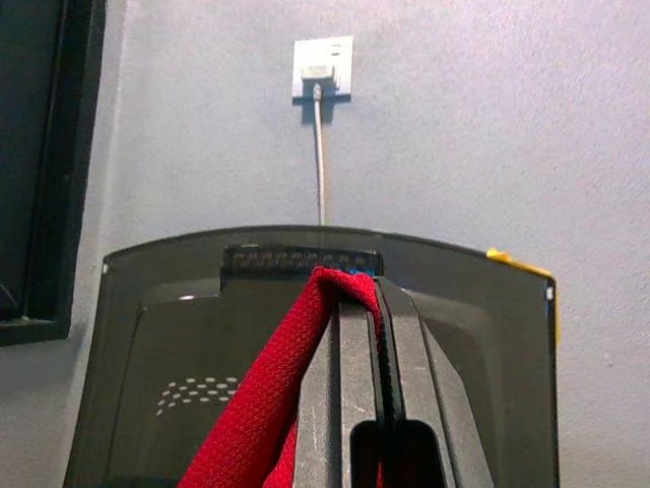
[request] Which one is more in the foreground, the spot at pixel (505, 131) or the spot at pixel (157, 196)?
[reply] Between the spot at pixel (505, 131) and the spot at pixel (157, 196), the lens is nearest to the spot at pixel (505, 131).
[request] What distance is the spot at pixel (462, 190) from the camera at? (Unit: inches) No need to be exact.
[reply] Relative to the camera, the spot at pixel (462, 190) sits at a depth of 20 inches.
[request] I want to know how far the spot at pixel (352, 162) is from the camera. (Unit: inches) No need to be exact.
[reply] The picture puts the spot at pixel (352, 162) at a depth of 21 inches.
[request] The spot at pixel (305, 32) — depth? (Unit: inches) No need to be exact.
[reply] Relative to the camera, the spot at pixel (305, 32) sits at a depth of 23 inches.
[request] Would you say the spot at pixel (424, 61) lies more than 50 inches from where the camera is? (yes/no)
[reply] no
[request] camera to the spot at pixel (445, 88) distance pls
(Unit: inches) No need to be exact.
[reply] The estimated depth of the spot at pixel (445, 88) from the camera is 21 inches.
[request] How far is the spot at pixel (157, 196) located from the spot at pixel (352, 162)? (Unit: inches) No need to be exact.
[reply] Going straight from the spot at pixel (157, 196) to the spot at pixel (352, 162) covers 11 inches.
